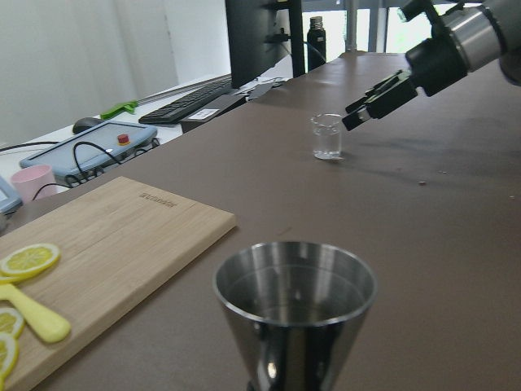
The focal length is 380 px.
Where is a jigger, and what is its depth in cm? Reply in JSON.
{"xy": [297, 299], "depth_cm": 13.7}
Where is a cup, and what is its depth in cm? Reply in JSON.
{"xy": [29, 179], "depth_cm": 73.1}
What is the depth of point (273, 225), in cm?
46.3
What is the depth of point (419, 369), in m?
0.281
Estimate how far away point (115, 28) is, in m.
2.338
